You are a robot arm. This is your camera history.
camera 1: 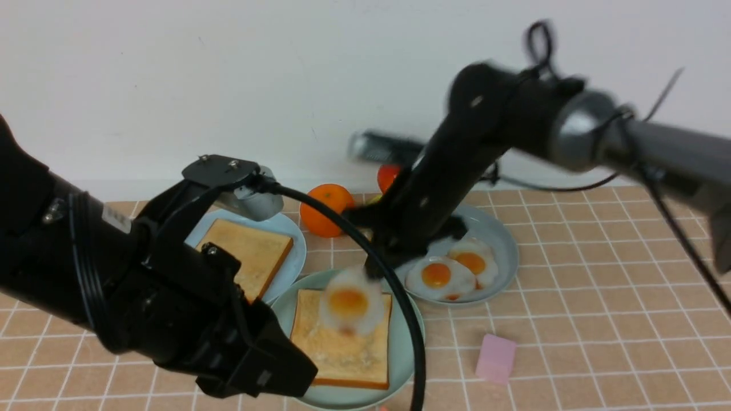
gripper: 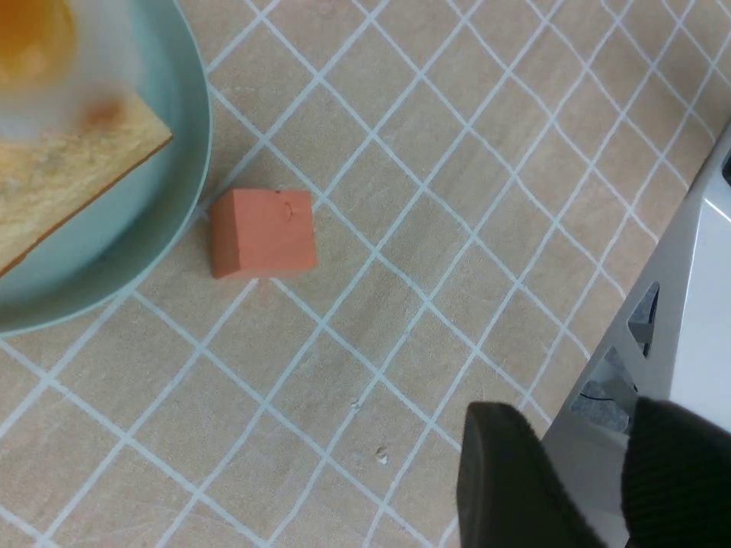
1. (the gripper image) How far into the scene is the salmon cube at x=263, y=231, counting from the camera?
28.9 cm.
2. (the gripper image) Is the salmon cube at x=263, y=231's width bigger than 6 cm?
No.
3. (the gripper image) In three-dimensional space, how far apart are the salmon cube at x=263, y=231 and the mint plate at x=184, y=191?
3.9 cm.
